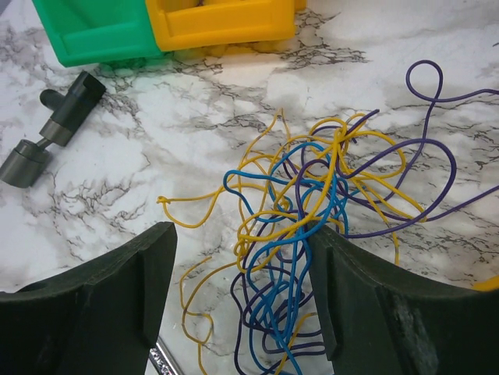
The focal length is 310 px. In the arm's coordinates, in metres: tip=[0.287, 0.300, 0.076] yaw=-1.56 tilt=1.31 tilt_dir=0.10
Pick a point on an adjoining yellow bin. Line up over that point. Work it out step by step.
Adjoining yellow bin: at (184, 25)
Spot straight below the gripper: (270, 253)
Gap right in the picture ≈ -0.053 m
Gap up in the picture ≈ 0.180 m
Picture right, in the arm's axes = (cos(yaw), sin(yaw)) = (cos(-1.56), sin(-1.56)) = (0.011, -1.000)
Picture up, in the arm's axes = (-sin(yaw), cos(yaw)) = (1.000, 0.011)
Move = gap right * picture right + gap up * picture up = -0.053 * (0.011, -1.000) + 0.180 * (1.000, 0.011) = (0.179, 0.055) m
New position = tip + move = (0.287, 0.300) + (0.179, 0.055) = (0.466, 0.355) m
Distance to move = sqrt(0.179^2 + 0.055^2) = 0.187 m
Lined up before moving (within 0.02 m)? 0.187 >= 0.02, so no
